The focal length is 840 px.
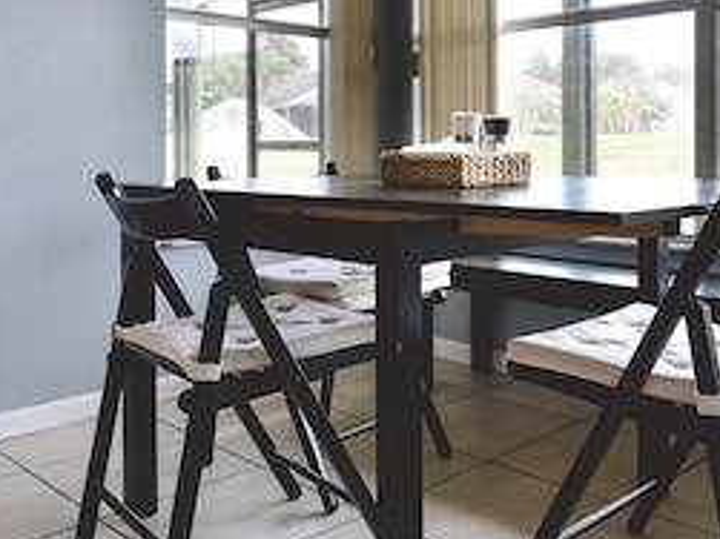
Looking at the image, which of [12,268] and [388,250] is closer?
[388,250]

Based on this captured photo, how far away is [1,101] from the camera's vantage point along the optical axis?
2957 millimetres

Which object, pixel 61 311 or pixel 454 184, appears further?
pixel 61 311

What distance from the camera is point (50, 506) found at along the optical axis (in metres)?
2.52

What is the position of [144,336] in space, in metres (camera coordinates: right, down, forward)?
(-0.45, 0.13, 1.94)

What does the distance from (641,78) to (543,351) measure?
1.94m

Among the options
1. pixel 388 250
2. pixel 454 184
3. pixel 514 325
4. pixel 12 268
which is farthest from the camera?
pixel 514 325

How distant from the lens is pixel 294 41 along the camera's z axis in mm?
3787

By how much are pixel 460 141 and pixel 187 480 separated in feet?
3.49

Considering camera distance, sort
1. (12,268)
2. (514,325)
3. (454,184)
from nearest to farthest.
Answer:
(454,184)
(12,268)
(514,325)

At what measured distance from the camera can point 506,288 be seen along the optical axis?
316 centimetres

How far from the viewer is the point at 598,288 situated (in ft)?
9.32

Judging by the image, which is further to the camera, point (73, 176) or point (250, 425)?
point (73, 176)

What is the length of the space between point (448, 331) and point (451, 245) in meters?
2.37

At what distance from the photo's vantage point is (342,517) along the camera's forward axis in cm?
231

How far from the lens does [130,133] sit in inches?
129

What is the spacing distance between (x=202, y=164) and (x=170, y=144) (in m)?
0.16

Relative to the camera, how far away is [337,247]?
65.5 inches

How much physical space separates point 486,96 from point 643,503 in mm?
2043

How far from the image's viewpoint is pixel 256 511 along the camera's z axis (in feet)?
7.81

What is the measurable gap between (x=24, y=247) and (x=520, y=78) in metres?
2.09

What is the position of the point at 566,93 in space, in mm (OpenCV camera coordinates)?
(902, -769, 3482)

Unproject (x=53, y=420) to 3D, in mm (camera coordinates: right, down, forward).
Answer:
(-1043, 496, 3199)
